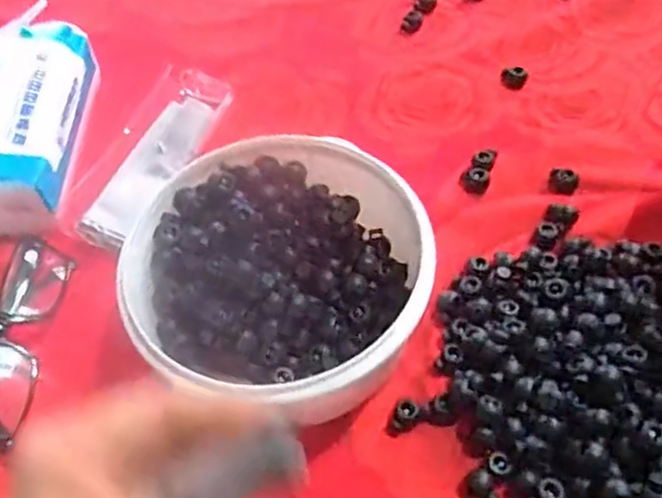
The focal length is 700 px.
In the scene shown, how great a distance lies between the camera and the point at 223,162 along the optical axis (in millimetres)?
414

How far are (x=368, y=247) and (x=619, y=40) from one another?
0.289m

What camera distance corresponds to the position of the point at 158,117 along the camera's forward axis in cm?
52.5

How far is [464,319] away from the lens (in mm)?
413

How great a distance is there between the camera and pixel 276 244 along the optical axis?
40.0 centimetres

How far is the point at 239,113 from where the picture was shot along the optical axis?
0.532 metres

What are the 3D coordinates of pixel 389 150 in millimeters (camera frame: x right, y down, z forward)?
(42, -70, 500)

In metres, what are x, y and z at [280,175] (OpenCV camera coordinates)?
(-0.030, -0.044, 0.421)

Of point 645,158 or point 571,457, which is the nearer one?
point 571,457

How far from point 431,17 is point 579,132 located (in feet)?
0.540

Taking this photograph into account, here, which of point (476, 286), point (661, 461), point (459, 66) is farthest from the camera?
point (459, 66)

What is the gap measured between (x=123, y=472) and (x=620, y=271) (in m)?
0.304

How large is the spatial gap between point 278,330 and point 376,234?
9.1 centimetres

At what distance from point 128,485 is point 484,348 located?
0.731 ft

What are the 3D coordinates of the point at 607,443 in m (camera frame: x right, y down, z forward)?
(0.135, 0.095, 0.342)

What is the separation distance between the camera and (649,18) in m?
0.557

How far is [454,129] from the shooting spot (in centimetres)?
51.0

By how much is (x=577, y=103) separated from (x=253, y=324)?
0.299 meters

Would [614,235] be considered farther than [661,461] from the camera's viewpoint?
Yes

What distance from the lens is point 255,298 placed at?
0.382m

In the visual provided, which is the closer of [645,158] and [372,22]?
[645,158]

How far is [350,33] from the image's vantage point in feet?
1.916

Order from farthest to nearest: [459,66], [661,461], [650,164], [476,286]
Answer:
[459,66] > [650,164] > [476,286] > [661,461]
